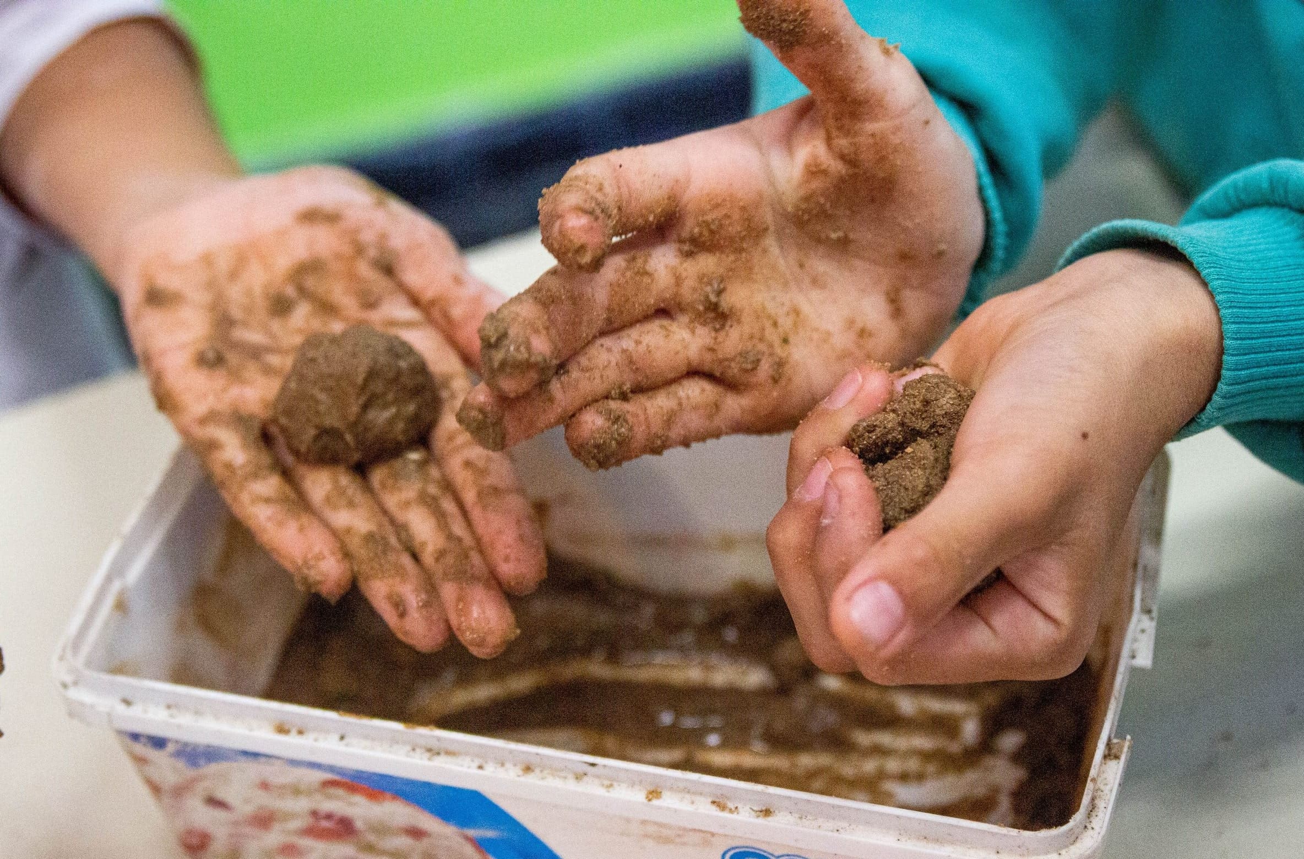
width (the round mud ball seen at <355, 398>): 4 cm
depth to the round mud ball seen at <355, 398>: 31 cm
